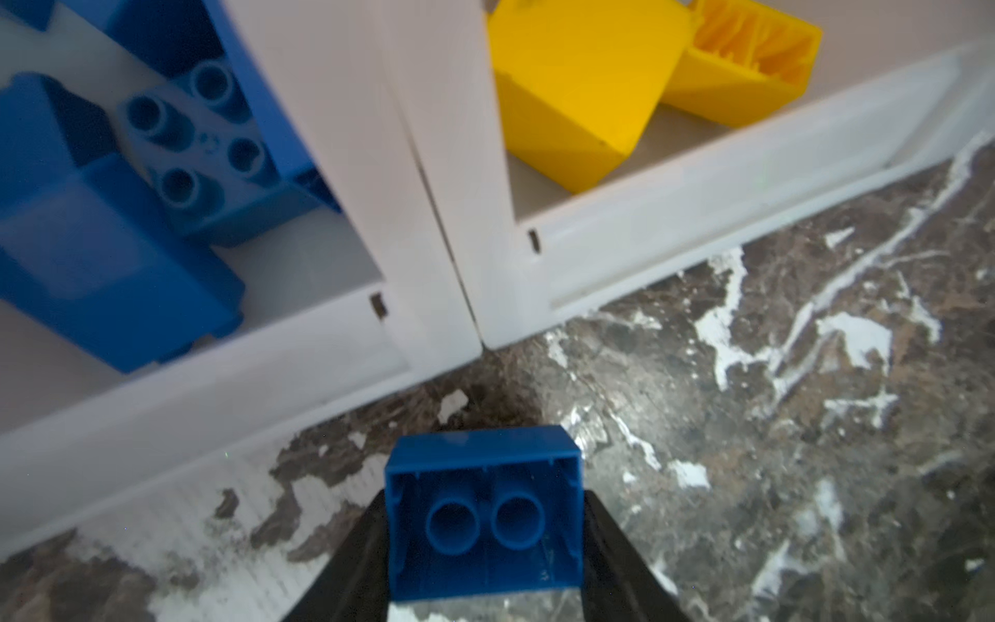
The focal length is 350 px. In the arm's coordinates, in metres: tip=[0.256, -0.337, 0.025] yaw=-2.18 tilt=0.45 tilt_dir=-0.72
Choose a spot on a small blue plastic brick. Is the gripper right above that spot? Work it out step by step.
Small blue plastic brick: pixel (485, 493)
Going straight down, the gripper lands at: (482, 512)
Gap right in the picture ~ 0.001 m
Gap up in the picture ~ 0.006 m
Picture right, in the arm's axes = (cos(yaw), sin(yaw)) = (cos(-2.18), sin(-2.18)) = (-0.572, -0.820)
Picture up, in the arm's axes = (-sin(yaw), cos(yaw)) = (0.820, -0.572)
Move = gap right * picture right + gap up * picture up = 0.001 * (-0.572, -0.820) + 0.006 * (0.820, -0.572) = (0.004, -0.004) m
Target = tip + move = (0.256, -0.337) + (0.004, -0.004) = (0.260, -0.341) m
Distance to move = sqrt(0.004**2 + (-0.004)**2) = 0.006 m
Lined up (within 0.02 m)? 0.006 < 0.02, so yes
